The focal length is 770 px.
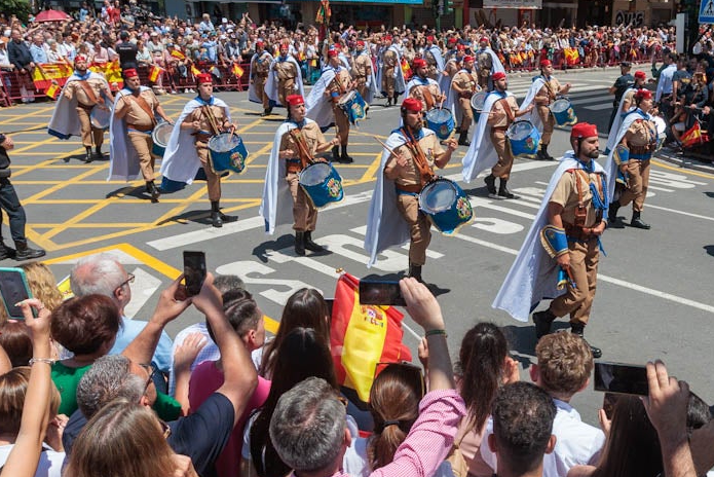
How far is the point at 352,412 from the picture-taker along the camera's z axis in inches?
168

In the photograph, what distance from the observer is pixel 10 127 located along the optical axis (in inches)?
790

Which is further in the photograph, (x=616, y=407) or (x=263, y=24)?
(x=263, y=24)

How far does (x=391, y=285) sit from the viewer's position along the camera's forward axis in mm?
3881

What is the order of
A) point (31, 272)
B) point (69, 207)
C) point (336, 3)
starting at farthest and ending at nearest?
1. point (336, 3)
2. point (69, 207)
3. point (31, 272)

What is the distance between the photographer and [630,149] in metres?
9.81

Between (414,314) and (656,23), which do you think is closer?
(414,314)

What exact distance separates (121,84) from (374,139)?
30.0 ft

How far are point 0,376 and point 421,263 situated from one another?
5.44 meters

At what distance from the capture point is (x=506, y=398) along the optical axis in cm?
254

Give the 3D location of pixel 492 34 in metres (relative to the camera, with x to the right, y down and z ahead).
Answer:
(5.50, -8.02, 30.53)

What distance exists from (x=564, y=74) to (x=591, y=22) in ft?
45.8

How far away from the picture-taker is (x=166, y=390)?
15.8 ft

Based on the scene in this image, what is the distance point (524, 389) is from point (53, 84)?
24458mm

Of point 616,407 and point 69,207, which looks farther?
point 69,207

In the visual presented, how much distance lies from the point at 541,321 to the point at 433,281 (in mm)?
1989

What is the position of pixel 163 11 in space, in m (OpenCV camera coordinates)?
(-9.37, -11.44, 43.18)

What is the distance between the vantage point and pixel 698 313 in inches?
283

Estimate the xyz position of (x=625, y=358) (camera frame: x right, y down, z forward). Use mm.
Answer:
(2347, 1047, 6352)

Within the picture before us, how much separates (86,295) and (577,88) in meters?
24.9

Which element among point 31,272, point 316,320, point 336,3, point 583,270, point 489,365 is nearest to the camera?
point 489,365

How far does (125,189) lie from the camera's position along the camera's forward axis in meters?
13.7

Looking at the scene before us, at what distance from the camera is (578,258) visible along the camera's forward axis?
20.7 feet
